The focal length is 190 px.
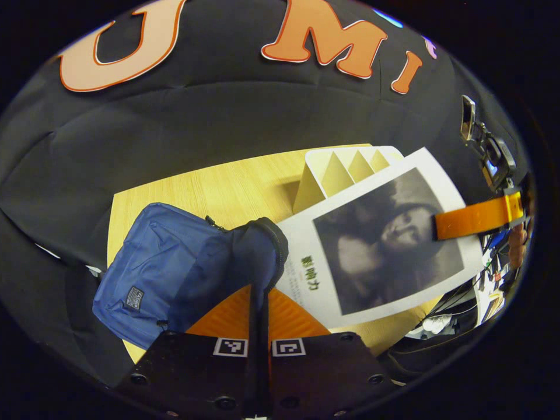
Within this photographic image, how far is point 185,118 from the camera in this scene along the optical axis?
1.168 ft

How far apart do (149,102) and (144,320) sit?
510 mm

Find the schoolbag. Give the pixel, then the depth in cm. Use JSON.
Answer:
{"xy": [172, 273], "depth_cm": 28.1}

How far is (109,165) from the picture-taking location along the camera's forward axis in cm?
34.3

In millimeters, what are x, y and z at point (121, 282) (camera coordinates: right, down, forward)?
(-281, 152, 222)

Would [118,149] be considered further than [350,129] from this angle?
No

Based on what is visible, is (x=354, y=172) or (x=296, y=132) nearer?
(x=354, y=172)

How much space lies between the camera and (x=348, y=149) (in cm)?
41.7

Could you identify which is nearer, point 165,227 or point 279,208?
point 165,227

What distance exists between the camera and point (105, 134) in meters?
0.265

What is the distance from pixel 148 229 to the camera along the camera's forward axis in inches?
11.77

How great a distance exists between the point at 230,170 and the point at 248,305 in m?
0.541

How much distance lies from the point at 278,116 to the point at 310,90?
131mm

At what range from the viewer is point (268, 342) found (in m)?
0.069

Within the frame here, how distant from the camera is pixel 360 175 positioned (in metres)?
0.454

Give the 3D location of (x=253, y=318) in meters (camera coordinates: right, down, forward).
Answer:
(-0.013, 0.071, 0.090)

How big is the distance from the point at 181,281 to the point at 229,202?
0.932 ft

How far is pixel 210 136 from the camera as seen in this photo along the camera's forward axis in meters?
0.448
